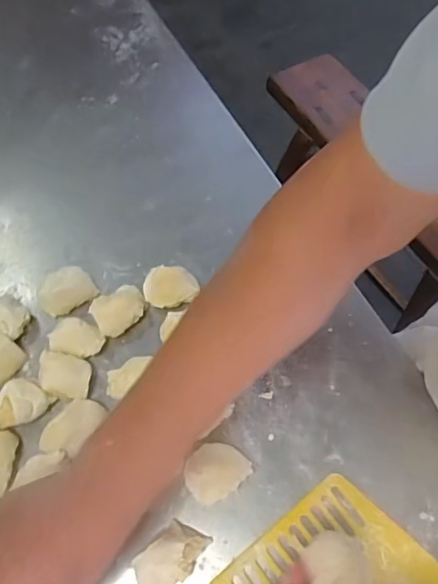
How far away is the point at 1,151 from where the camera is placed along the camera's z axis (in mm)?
589

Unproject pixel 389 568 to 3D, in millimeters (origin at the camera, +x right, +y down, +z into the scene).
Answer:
(138, 222, 403)

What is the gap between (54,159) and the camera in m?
0.580

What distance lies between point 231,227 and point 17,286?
9.06 inches

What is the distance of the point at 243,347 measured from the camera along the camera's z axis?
0.342m

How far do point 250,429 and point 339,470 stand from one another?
86 millimetres

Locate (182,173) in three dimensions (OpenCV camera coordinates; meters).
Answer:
(-0.042, -0.141, 0.577)

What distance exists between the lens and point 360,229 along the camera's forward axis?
32.5 centimetres

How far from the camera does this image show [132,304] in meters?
0.489

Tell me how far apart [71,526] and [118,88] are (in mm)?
516

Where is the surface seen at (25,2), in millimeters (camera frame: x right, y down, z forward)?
(-272, -410, 697)

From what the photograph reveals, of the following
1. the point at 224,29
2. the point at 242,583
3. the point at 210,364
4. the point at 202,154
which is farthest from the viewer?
the point at 224,29

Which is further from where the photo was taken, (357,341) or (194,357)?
(357,341)

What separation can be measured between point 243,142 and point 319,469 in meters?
0.375

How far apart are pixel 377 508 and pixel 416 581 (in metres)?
0.058

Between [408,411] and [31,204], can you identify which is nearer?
[408,411]

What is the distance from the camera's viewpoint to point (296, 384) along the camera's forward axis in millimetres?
475

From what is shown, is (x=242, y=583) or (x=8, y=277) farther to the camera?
(x=8, y=277)

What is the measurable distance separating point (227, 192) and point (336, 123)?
378 millimetres

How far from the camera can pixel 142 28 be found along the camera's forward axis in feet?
2.209

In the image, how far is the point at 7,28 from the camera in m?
0.664

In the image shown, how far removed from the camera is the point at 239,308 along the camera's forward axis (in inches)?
13.43

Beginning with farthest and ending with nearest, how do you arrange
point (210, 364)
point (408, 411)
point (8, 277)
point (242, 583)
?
point (8, 277) → point (408, 411) → point (242, 583) → point (210, 364)
